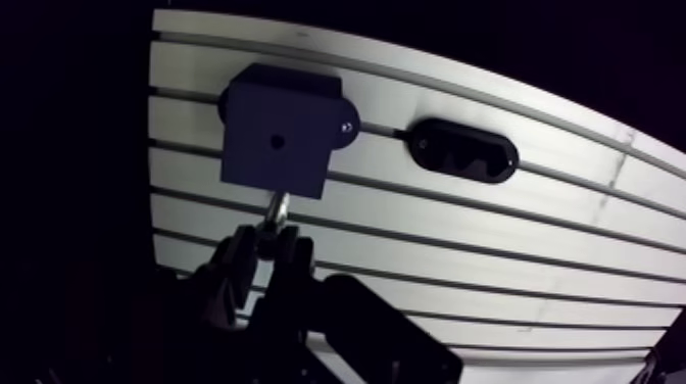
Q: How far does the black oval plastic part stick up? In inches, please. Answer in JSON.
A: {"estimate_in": 1.5}
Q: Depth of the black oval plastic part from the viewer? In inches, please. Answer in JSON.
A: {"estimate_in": 12.2}
